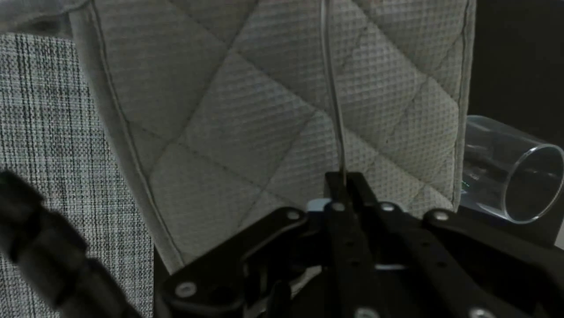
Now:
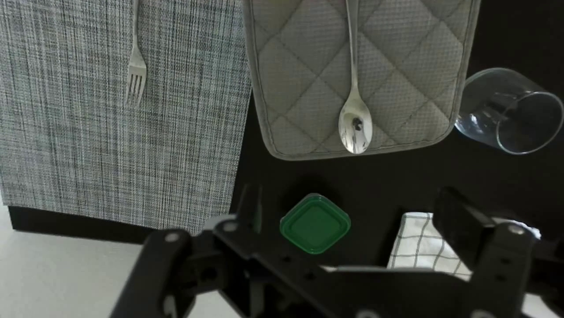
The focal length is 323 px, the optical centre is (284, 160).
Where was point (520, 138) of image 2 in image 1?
[525, 201]
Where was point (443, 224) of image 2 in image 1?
on the gripper
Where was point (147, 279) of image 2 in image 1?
on the gripper
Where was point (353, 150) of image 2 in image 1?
hidden
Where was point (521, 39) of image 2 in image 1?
[477, 77]
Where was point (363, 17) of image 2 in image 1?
[323, 87]
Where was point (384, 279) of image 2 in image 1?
on the gripper
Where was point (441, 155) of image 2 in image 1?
hidden
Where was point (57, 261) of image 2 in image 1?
out of view
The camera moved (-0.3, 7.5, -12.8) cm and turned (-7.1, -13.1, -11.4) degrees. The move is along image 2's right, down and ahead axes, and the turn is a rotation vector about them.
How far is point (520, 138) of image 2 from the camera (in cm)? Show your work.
Same point in image 1: (525, 201)
Lens distortion: small
With the camera's turn undone = (525, 201) rotated by (7.1, 13.1, 11.4) degrees = (646, 231)
Shift in x = 646 - 520 = 126 px
Pixels from centre = 646 - 284 = 362 px
Depth = (focal length * move right - pixels from centre * move ahead) / shift = (323 * (-0.3) - 362 * (-12.8)) / 126 = (-96.9 - (-4633.6)) / 126 = 4536.7 / 126 = 36.0 cm
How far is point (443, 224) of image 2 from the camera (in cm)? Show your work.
Same point in image 1: it moves with the camera, so can't triangulate
Estimated depth ~ 15.0 cm
